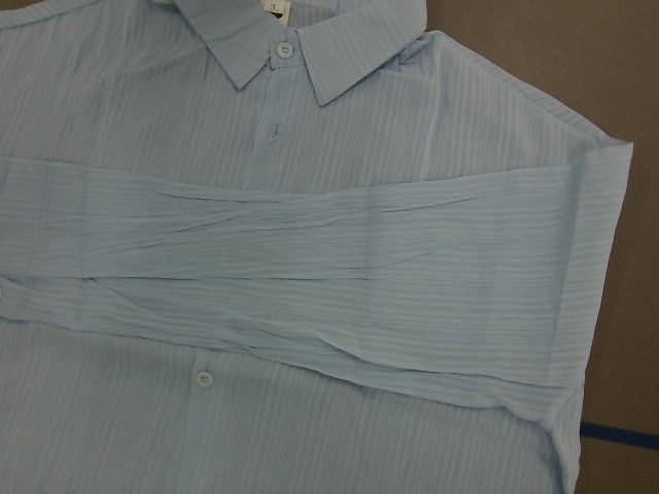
what depth is the spot at (x=395, y=369) at
I need it in centimetres.
approximately 33.5 cm
At what distance from the camera does the spot at (x=520, y=34) appear? I need it in centimetres.
approximately 37.3 cm
Work out how far the spot at (x=183, y=205) is from the camera's viewpoint. I need it in centimetres.
approximately 35.8 cm
Give me the direct distance from the spot at (x=195, y=39) to the spot at (x=520, y=34). I need it in centimetres.
approximately 25.7 cm
